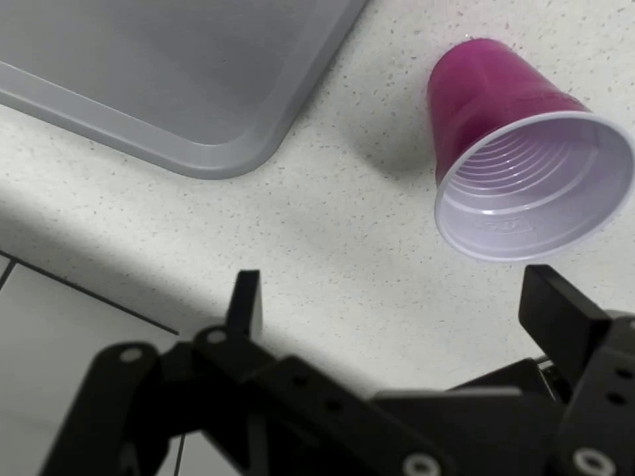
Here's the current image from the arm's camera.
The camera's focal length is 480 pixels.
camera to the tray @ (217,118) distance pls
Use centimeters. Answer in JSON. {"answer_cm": 33.1}
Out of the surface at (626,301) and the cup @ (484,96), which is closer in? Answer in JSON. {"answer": "cup @ (484,96)"}
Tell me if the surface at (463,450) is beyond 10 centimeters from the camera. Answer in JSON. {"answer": false}
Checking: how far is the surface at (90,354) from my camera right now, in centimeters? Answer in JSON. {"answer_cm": 43.6}
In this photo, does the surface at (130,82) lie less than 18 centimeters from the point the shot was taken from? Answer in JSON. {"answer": false}
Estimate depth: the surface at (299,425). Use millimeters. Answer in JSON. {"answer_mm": 83}
